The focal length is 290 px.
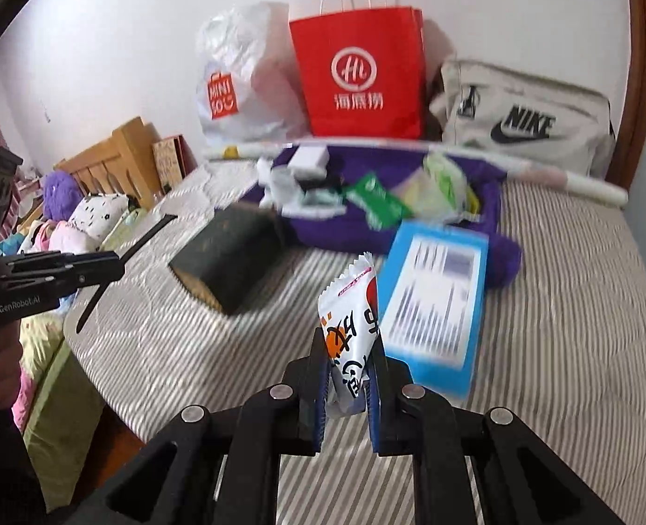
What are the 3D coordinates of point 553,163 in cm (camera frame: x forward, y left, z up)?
(34.2, -37.8, 16.7)

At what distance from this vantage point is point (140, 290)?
366 millimetres

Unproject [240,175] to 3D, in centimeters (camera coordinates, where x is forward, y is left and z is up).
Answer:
(54.3, 16.8, 17.4)

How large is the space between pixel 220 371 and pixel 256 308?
80 millimetres

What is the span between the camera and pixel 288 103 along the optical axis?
0.528 m

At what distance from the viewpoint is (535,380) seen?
189mm

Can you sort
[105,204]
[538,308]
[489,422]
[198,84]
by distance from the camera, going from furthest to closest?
[105,204], [198,84], [538,308], [489,422]

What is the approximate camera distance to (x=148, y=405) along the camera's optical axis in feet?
0.789

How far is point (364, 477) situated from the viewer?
0.572 ft

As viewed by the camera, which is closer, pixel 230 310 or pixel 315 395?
pixel 315 395

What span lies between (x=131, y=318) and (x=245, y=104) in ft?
1.427

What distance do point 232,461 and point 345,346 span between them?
0.058 meters

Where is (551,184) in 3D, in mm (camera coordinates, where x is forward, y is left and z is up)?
(348, -370, 131)

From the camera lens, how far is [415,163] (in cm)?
41.9

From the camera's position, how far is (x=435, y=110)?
0.441 metres

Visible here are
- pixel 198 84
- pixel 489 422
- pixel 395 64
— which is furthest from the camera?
pixel 198 84

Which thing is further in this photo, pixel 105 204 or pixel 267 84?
pixel 105 204

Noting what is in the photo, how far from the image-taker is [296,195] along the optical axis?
1.262ft

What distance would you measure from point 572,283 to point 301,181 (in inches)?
14.76

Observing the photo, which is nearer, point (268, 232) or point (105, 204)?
point (268, 232)

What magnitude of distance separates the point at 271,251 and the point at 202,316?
0.372 ft

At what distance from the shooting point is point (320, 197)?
388mm

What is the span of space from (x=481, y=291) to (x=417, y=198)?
171mm
